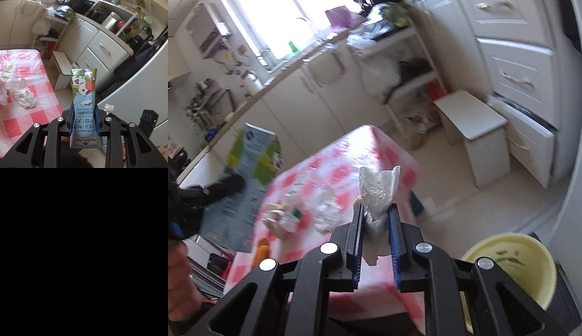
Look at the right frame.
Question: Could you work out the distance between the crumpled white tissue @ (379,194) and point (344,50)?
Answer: 118.0 cm

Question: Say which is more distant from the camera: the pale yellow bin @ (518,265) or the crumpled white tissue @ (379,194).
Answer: the pale yellow bin

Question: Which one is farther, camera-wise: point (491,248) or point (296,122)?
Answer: point (296,122)

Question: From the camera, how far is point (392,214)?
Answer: 10.7 cm

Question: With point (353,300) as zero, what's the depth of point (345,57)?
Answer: 84.3 cm

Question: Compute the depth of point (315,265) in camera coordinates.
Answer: 6.5 cm

